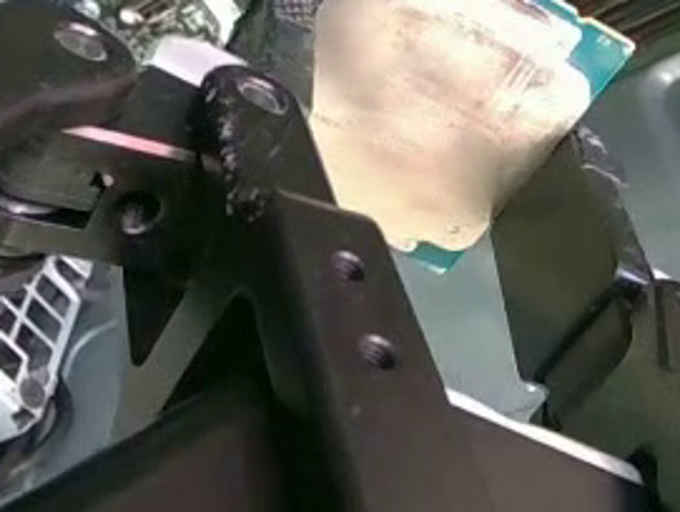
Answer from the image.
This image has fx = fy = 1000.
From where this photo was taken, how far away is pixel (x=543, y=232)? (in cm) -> Close to 14 cm.
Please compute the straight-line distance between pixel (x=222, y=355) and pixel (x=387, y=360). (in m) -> ~0.02 m
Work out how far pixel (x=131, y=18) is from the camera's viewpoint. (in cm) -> 33 cm or so.
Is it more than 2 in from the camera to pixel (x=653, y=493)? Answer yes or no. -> Yes.
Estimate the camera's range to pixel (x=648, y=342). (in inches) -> Somewhere near 4 in.
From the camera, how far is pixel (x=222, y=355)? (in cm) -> It's roughly 9 cm from the lens.
